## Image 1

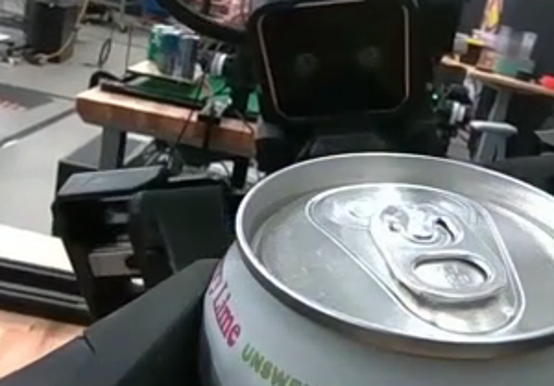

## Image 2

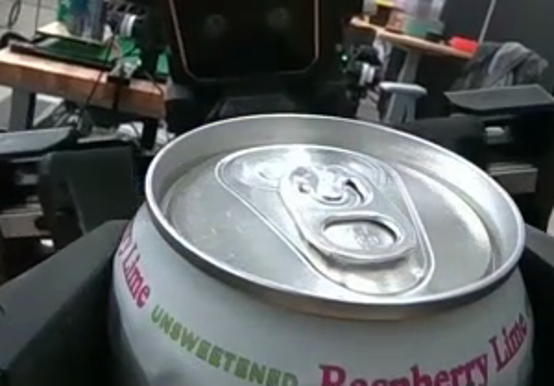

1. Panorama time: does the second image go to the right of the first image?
Yes
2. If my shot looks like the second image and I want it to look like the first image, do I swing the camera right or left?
Left
